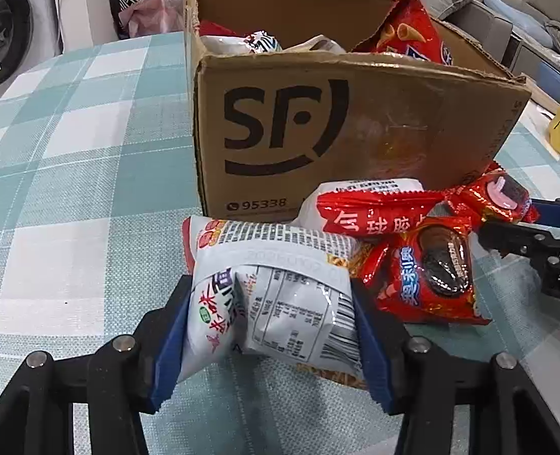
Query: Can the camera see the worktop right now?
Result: Yes
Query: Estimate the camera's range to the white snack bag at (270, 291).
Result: 4 inches
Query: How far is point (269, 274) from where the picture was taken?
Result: 4 inches
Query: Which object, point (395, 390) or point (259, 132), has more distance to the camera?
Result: Point (259, 132)
